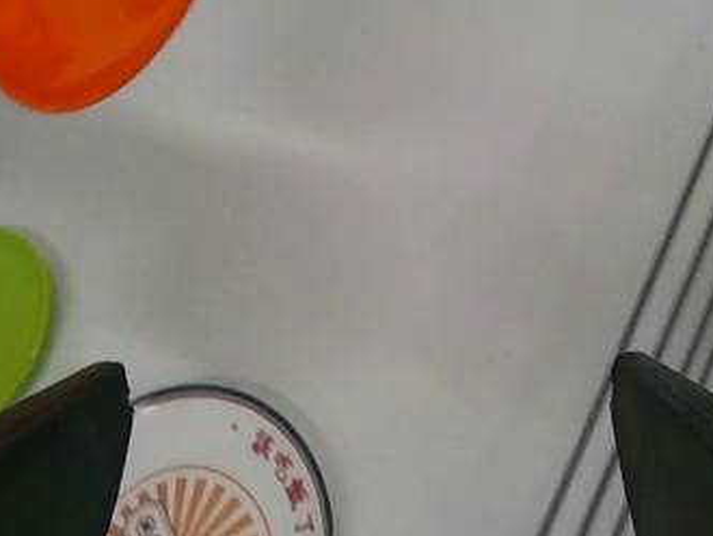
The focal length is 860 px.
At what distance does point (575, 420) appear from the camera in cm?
39.8

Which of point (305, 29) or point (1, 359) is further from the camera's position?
point (305, 29)

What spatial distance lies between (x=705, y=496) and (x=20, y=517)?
0.276 feet

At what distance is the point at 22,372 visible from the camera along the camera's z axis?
20.34 inches

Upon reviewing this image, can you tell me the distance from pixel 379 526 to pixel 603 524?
106mm

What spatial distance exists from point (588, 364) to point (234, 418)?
0.185 meters

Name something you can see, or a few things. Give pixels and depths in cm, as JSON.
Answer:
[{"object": "rack", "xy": [582, 491], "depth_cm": 38.4}]

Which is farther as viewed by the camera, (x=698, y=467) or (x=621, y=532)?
(x=621, y=532)

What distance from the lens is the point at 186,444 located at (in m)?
0.461

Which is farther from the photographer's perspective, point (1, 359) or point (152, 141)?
point (152, 141)

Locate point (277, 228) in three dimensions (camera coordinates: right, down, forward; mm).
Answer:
(-46, -23, 507)

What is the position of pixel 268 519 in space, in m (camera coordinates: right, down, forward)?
(-0.043, 0.125, 0.427)

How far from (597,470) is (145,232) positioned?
1.017ft

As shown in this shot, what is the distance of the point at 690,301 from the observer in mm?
403

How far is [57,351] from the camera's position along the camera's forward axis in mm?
524

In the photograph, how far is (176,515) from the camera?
1.462 ft

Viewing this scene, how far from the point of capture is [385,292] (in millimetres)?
463

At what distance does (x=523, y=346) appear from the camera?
42.2 centimetres
